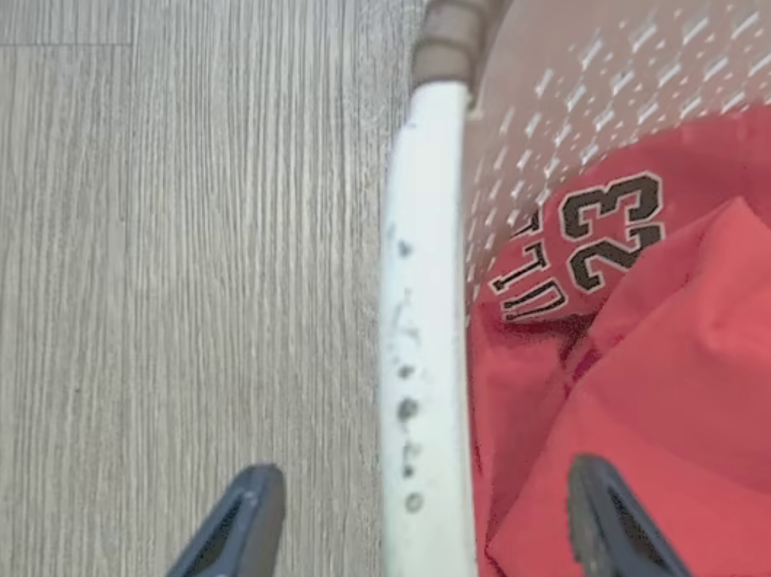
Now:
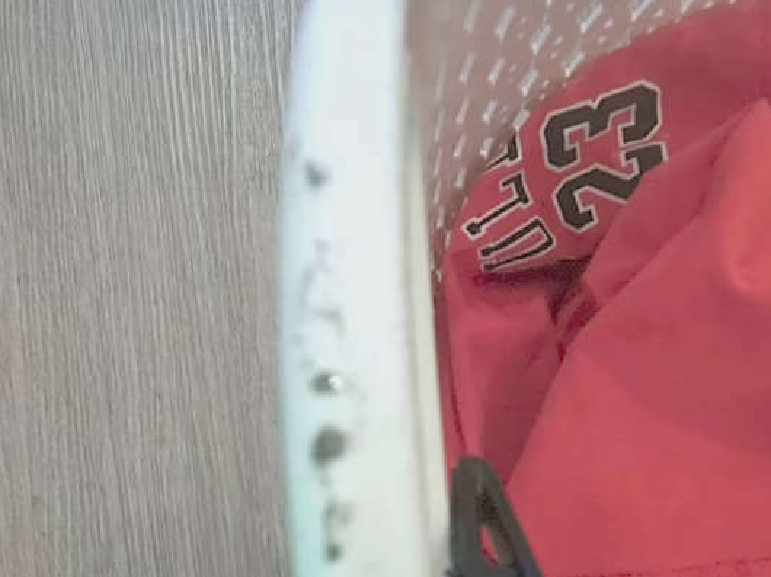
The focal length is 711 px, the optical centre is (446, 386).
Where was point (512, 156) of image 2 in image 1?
moved
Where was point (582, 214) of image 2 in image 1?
moved
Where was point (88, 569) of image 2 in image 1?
out of view
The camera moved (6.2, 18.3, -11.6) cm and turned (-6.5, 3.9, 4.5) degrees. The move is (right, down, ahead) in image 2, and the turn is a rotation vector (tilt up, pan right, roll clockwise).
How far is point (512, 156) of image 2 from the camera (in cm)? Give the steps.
Same point in image 1: it moved, so can't triangulate
Estimated depth: about 17.2 cm
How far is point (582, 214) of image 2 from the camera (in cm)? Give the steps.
Same point in image 1: it moved, so can't triangulate
Estimated depth: about 17.6 cm
